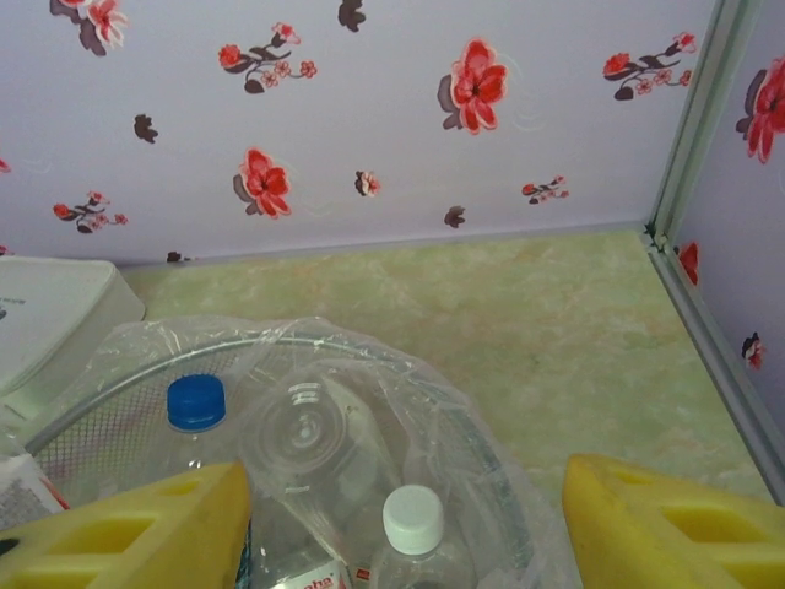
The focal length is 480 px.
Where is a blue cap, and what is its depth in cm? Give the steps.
Position in the image: (194, 398)
Endpoints: (167, 403), (225, 403)
Span in the image = 225 - 167 = 58 px
Actual span: about 3.1 cm
Distance from the camera = focal length * actual span / span in the image = 480 * 3.1 / 58 = 25.7 cm
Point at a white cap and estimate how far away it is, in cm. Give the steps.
Position in the image: (412, 514)
Endpoints: (383, 520), (443, 520)
Span in the image = 443 - 383 = 60 px
Actual span: about 3.1 cm
Distance from the camera = focal length * actual span / span in the image = 480 * 3.1 / 60 = 24.8 cm
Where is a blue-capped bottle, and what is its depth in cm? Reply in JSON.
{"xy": [200, 438], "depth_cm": 26.9}
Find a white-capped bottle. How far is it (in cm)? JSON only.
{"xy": [423, 552], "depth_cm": 24.5}
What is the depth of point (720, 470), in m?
0.45
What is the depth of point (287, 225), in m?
0.77
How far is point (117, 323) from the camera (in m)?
0.66
